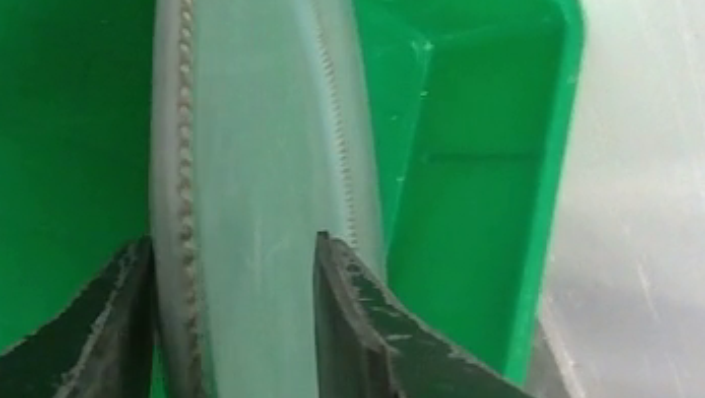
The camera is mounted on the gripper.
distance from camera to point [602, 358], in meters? about 0.41 m
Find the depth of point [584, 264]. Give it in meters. about 0.38 m
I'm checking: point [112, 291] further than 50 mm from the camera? yes
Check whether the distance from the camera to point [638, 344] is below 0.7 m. yes
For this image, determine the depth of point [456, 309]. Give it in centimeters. about 30 cm
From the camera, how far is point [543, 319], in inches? about 16 in
